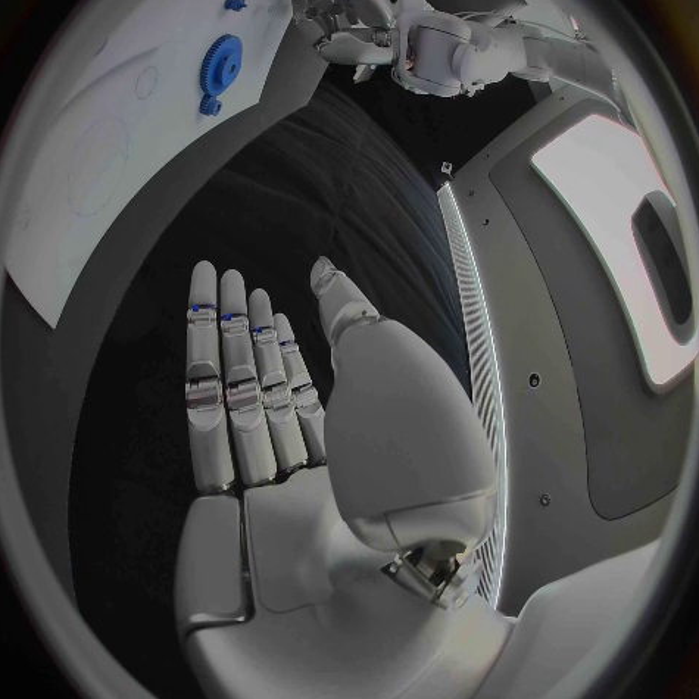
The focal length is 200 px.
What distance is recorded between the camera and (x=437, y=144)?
6.480 ft

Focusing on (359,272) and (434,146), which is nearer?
(359,272)

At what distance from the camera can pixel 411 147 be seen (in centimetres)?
206.5

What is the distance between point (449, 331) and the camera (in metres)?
1.48

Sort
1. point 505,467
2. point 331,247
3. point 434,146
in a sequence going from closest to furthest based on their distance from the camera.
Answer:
point 331,247 → point 505,467 → point 434,146

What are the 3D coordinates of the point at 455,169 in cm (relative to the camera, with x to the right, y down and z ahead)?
(159.1, -213.3, 221.7)

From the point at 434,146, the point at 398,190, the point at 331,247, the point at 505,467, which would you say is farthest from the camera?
the point at 434,146

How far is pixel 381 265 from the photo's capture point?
1033mm

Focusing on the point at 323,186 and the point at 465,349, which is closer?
the point at 323,186

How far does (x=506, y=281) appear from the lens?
1408mm

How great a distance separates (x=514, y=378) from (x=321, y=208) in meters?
1.63

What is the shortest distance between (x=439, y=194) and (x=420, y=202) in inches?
46.45

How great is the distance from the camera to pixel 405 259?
48.66 inches

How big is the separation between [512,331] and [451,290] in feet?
2.20

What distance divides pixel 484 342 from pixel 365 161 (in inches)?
62.11

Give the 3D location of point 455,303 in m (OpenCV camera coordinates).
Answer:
(1.043, -0.357, 1.756)

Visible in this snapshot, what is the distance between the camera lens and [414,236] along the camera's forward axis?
1.44 m

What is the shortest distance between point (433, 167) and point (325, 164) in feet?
7.57

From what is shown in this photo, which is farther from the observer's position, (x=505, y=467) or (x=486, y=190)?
(x=486, y=190)

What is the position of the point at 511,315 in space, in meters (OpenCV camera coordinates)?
(1.370, -0.226, 1.330)

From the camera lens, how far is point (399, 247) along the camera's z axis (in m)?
1.22

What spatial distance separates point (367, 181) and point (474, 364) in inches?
59.21

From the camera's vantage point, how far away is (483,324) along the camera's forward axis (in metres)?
1.58
